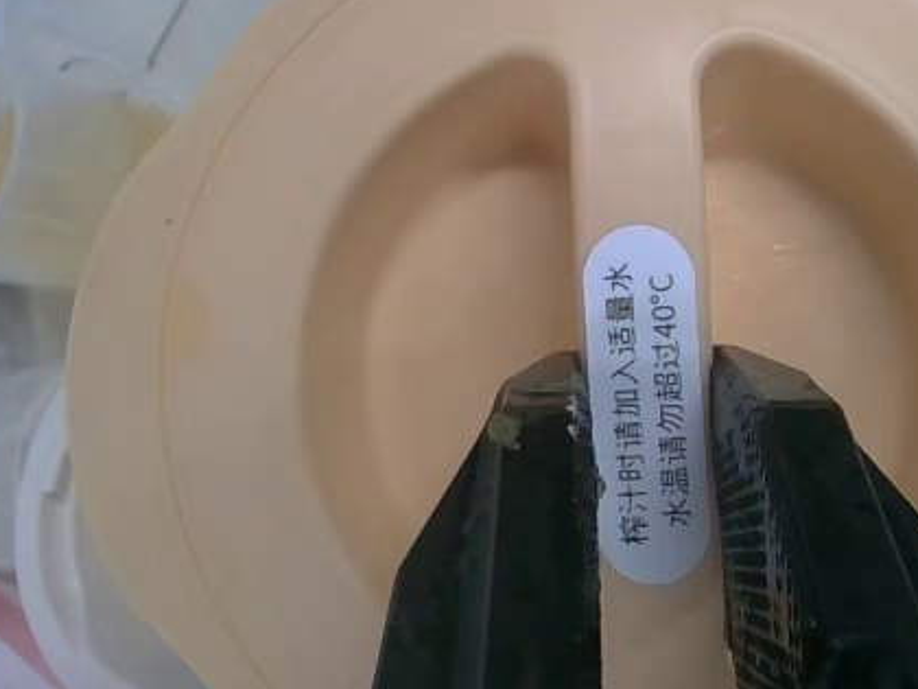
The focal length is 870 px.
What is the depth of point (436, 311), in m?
0.120
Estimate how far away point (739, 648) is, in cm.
8.3
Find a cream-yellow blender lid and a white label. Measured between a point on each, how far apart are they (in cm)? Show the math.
Cream-yellow blender lid: at (606, 309), depth ≈ 10.1 cm
White label: at (645, 407), depth ≈ 9.9 cm
Offset across the image ≈ 1.2 cm
Depth offset = 10.1 - 9.9 = 0.2 cm
Straight-line distance = √(offset across the image² + depth offset²) = √(1.2² + 0.2²) = 1.2 cm
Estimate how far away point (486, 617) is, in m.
0.061
